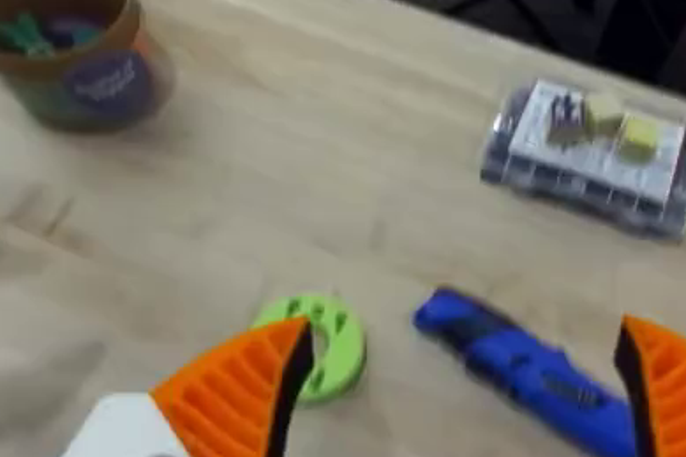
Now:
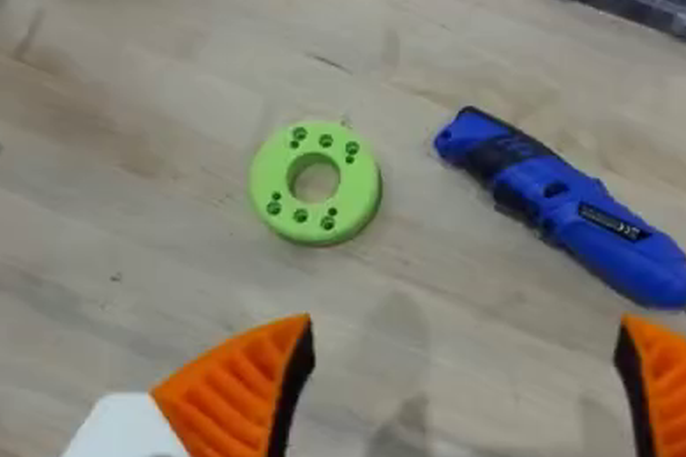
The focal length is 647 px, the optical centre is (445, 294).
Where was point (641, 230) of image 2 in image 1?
[598, 396]
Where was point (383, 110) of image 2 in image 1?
[369, 286]
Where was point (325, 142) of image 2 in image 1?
[317, 311]
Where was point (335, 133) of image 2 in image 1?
[327, 303]
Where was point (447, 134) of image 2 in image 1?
[425, 308]
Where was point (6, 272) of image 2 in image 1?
[3, 429]
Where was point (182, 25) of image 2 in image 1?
[196, 212]
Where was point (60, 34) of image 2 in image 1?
[88, 217]
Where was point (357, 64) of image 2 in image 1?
[348, 247]
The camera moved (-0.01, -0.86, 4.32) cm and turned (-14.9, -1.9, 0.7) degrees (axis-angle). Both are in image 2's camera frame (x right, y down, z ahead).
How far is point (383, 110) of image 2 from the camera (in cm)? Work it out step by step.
In image 1: (369, 286)
Lens distortion: small
With the camera's turn undone = (369, 286) rotated by (14.9, 1.9, -0.7) degrees = (387, 114)
Parallax in x = 387 - 383 = 4 px, too small to triangulate
Estimated depth ~ 48.9 cm
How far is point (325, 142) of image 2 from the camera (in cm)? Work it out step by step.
In image 1: (317, 311)
Lens distortion: small
With the camera's turn undone = (317, 311) rotated by (14.9, 1.9, -0.7) degrees = (335, 142)
Parallax in x = 335 - 325 = 10 px
Pixels from centre = 335 - 445 = -110 px
Depth = (focal length * move right - pixels from centre * move ahead) / parallax = (647 * (-0.01) - (-110) * 4.32) / 10 = (-6.47 - (-475.2)) / 10 = 468.73 / 10 = 46.9 cm
